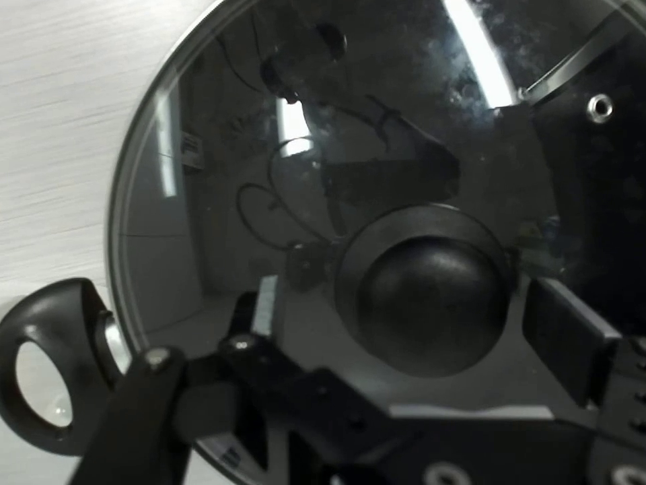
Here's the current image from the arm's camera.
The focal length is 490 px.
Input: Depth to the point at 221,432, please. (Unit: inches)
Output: ~5 inches.
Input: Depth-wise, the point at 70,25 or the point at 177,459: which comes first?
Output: The point at 177,459.
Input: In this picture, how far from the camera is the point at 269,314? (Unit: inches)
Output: ~5 inches.
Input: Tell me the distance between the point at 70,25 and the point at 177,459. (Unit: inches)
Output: ~11 inches.
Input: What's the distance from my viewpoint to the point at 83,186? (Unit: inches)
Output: ~12 inches.
